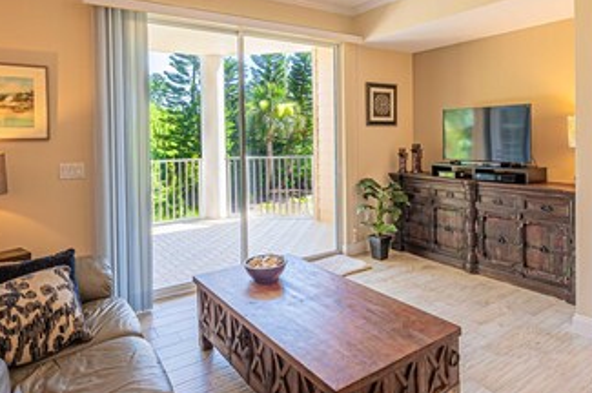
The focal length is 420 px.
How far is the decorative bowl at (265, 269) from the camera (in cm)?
244.3
